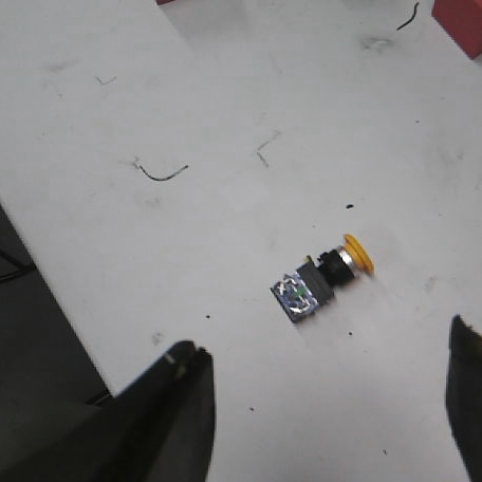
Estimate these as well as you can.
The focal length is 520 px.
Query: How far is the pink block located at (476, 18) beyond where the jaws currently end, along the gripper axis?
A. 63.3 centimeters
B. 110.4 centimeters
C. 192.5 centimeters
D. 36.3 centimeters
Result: D
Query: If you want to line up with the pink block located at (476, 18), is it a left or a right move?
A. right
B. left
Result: A
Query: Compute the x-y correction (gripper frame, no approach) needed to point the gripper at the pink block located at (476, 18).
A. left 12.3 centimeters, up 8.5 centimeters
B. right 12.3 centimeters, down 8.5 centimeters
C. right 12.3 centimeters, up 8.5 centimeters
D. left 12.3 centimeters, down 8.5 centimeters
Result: C
